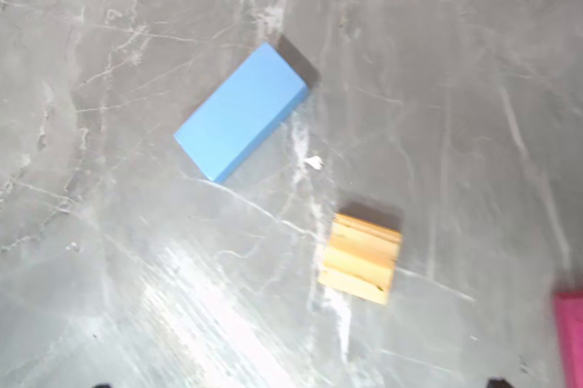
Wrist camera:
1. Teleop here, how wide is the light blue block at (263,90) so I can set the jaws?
3.1 centimeters
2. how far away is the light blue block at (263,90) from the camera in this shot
21.3 centimeters
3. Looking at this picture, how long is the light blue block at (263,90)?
5.9 centimeters
